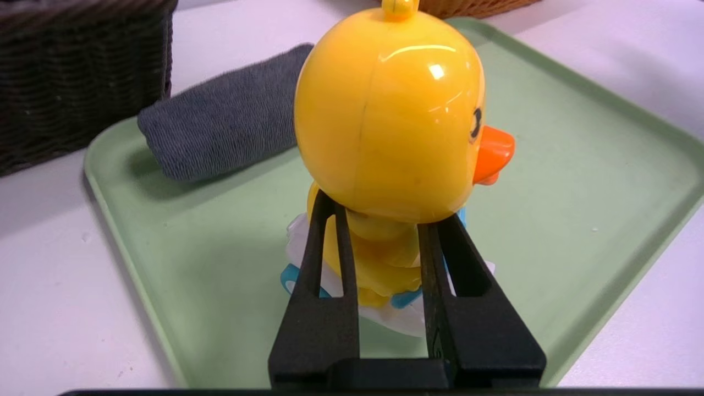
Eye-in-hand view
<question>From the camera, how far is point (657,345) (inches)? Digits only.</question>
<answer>7.1</answer>
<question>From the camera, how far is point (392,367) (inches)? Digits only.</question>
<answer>2.9</answer>
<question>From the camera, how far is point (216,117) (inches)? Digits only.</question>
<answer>7.6</answer>
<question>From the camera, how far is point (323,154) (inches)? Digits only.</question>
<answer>4.2</answer>
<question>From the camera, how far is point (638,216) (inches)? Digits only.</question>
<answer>9.1</answer>
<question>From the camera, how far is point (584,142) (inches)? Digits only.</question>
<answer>10.9</answer>
